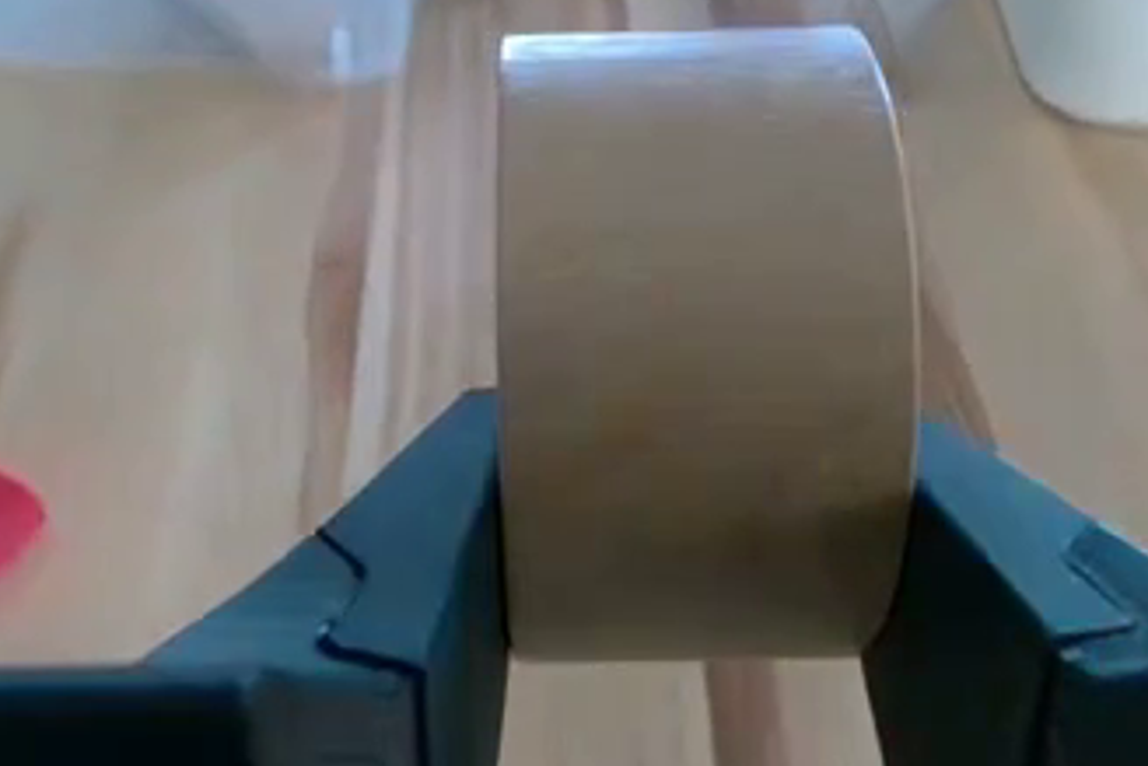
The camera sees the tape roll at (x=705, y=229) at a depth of 3.3 in.
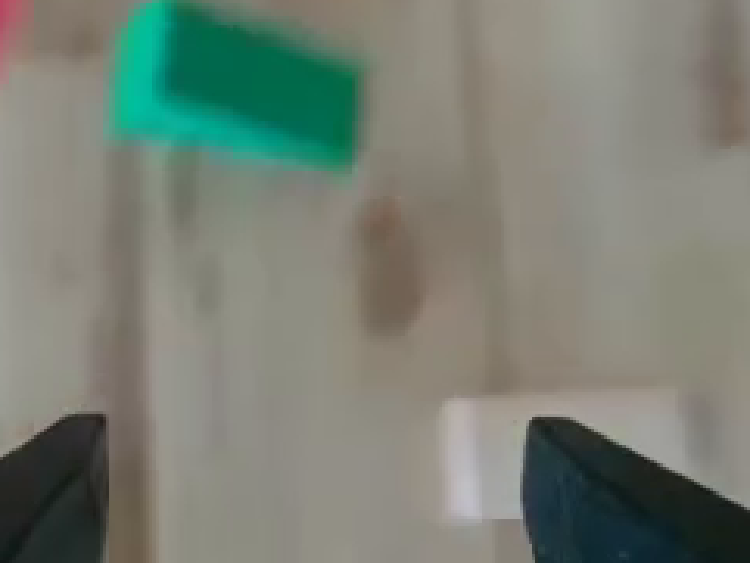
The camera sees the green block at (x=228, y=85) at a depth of 9.8 in.
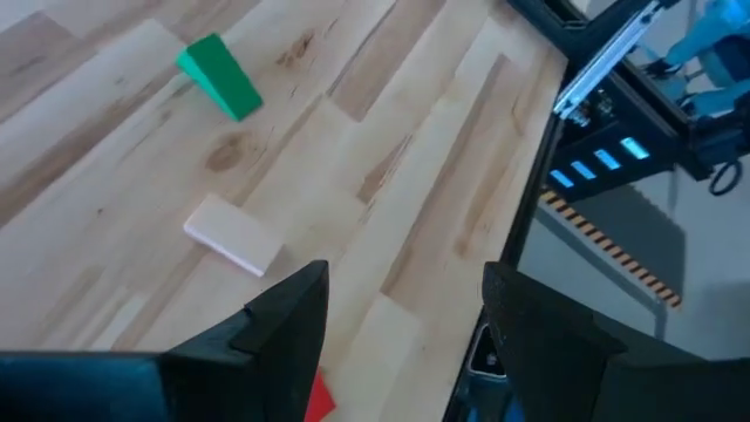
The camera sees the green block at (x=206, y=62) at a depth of 10.9 in.
